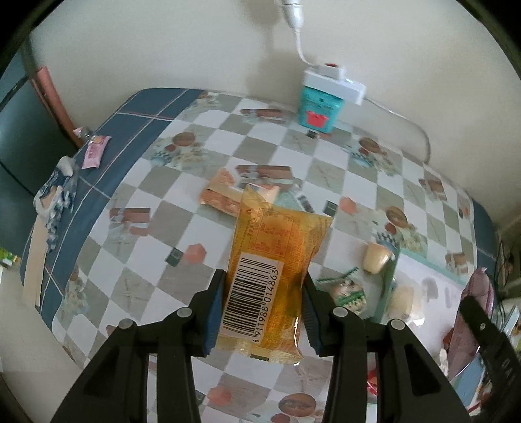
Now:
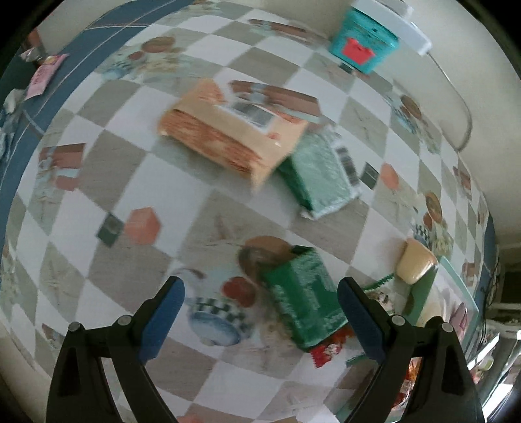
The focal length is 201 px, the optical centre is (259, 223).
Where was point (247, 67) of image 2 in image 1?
[244, 154]
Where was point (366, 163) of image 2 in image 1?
[327, 201]
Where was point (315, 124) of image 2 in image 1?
[288, 184]
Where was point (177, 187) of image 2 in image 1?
[214, 231]
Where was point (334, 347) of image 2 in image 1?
hidden
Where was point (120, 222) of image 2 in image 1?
[181, 252]
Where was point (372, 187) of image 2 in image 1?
[333, 215]
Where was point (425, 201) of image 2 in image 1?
[385, 215]
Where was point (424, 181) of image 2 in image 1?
[382, 200]
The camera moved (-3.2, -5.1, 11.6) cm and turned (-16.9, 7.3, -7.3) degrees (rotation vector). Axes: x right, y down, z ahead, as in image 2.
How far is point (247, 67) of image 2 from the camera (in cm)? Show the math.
Same point in image 1: (244, 154)
Lens distortion: too large to triangulate
Estimated depth: about 16.9 cm
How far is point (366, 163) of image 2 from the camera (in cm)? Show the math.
Same point in image 1: (327, 201)
Lens distortion: too large to triangulate
Estimated depth: about 17.9 cm
